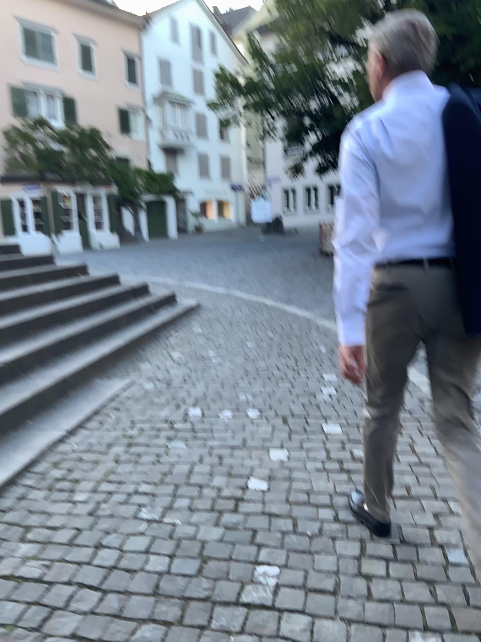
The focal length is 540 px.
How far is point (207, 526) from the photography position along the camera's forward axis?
216 cm

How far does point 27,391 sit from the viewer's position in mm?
3439

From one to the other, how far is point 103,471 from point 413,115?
2.11 metres

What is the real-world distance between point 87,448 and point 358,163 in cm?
214

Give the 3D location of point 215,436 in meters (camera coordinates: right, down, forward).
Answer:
(-0.14, 0.70, 3.06)

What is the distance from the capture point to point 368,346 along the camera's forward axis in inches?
66.6

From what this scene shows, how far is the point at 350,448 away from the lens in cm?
287

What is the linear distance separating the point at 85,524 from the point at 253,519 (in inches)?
27.2

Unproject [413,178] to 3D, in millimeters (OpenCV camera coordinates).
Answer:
(498, -389, 1535)

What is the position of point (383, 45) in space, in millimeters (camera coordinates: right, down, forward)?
(440, -821, 1639)

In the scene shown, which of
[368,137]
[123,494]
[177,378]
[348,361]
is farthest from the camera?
[177,378]

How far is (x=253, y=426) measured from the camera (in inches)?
125

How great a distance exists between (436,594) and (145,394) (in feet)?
7.97

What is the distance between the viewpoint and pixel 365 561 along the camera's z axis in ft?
6.38

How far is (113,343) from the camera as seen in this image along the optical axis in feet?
15.4

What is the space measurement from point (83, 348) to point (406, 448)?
9.07 ft

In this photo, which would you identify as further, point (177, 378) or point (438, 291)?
point (177, 378)

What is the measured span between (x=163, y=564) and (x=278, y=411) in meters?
1.58

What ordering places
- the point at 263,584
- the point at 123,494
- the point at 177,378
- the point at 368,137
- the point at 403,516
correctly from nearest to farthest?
the point at 368,137, the point at 263,584, the point at 403,516, the point at 123,494, the point at 177,378

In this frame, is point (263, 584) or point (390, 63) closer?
point (390, 63)

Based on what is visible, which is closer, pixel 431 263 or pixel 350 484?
pixel 431 263

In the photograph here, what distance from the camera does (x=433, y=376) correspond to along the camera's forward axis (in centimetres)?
174

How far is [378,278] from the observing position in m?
1.64
